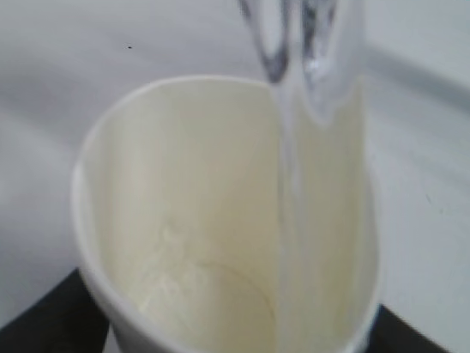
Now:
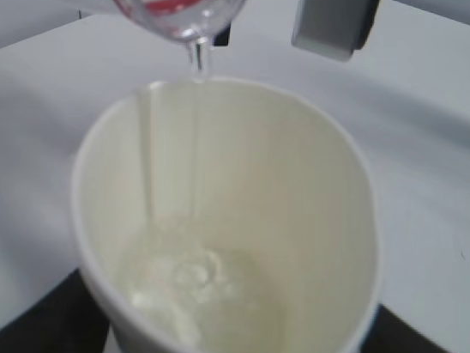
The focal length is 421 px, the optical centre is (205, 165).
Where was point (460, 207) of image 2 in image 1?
[425, 153]
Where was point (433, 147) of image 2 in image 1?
[399, 96]
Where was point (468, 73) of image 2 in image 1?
[433, 29]
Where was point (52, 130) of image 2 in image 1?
out of view
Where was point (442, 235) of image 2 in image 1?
[408, 180]
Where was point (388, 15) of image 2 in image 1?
out of view
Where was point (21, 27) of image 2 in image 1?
out of view
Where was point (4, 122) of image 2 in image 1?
out of view
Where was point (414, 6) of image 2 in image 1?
out of view
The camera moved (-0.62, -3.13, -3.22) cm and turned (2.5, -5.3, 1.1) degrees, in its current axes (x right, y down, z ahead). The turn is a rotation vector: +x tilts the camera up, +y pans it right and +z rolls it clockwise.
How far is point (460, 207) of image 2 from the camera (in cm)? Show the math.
Match in image 1: (425, 153)
Lens distortion: small
Corrected for the turn = (425, 153) rotated by (-2.5, 5.3, -1.1) degrees = (477, 166)
Disparity in y = 166 - 207 = -41 px
Pixels from centre = 166 - 165 = 1 px
Depth = (focal length * move down - pixels from centre * move ahead) / disparity = (421 * (-3.13) - 1 * (-3.22)) / (-41) = (-1317.73 - (-3.22)) / (-41) = -1314.51 / (-41) = 32.1 cm
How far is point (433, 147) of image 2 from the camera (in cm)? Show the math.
Match in image 1: (399, 96)
Lens distortion: small
Corrected for the turn = (399, 96) rotated by (-2.5, 5.3, -1.1) degrees = (446, 108)
Disparity in y = 108 - 147 = -39 px
Pixels from centre = 108 - 165 = -57 px
Depth = (focal length * move down - pixels from centre * move ahead) / disparity = (421 * (-3.13) - (-57) * (-3.22)) / (-39) = (-1317.73 - 183.54) / (-39) = -1501.27 / (-39) = 38.5 cm
